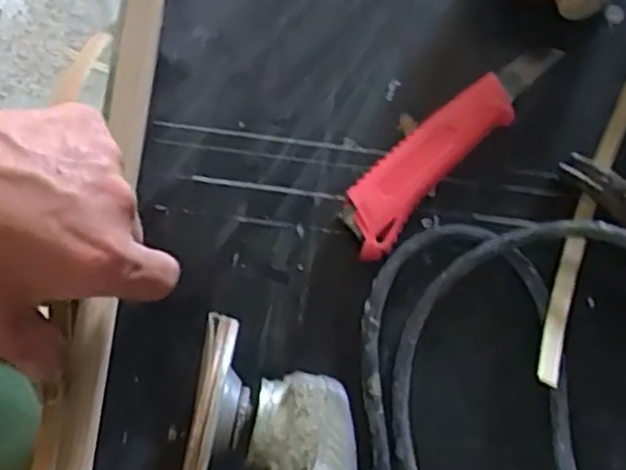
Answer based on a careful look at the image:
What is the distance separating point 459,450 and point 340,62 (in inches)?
9.06

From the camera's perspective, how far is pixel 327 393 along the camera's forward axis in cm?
32.3

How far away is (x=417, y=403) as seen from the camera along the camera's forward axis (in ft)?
1.23

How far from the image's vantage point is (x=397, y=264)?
38.4 centimetres

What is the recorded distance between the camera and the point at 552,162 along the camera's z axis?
401 mm

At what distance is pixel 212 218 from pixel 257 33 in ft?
0.38

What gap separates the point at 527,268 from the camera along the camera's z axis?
1.250 ft

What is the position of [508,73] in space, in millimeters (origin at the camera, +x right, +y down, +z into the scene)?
(115, -95, 411)

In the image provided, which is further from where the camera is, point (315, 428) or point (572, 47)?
point (572, 47)

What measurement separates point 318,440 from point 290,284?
0.10 metres

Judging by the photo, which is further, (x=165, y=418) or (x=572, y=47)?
(x=572, y=47)

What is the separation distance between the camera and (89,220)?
11.23 inches

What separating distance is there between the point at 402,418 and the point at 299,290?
8.9 centimetres

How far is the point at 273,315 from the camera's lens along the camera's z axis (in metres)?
0.39

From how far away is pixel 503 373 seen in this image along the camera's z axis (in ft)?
1.25

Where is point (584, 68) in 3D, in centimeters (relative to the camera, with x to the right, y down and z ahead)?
(16.3, -10.0, 42.0)

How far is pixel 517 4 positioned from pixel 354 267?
0.19 metres

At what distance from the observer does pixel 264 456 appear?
1.042 ft

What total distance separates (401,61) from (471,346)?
17.1 cm

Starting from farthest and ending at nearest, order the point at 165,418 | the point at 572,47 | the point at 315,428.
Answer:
1. the point at 572,47
2. the point at 165,418
3. the point at 315,428

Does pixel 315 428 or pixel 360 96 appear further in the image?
pixel 360 96

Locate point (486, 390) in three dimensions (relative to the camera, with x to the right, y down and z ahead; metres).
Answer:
(0.095, 0.085, 0.380)

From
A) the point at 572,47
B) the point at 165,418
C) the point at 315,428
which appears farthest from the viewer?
the point at 572,47
